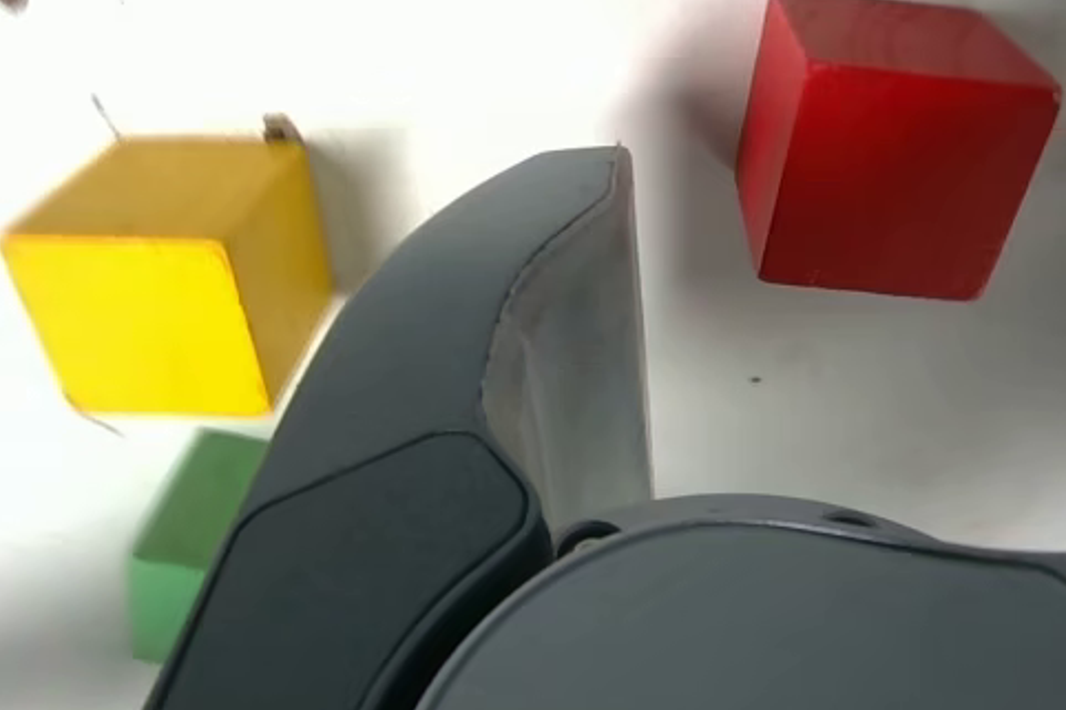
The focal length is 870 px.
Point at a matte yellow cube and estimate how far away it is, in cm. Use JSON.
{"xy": [169, 268], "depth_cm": 14.7}
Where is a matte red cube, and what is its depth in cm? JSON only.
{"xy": [896, 129], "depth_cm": 13.3}
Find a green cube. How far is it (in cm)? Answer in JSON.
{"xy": [189, 523], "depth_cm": 19.9}
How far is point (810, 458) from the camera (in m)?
0.224
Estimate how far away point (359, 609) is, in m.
0.062
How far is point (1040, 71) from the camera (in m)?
0.135
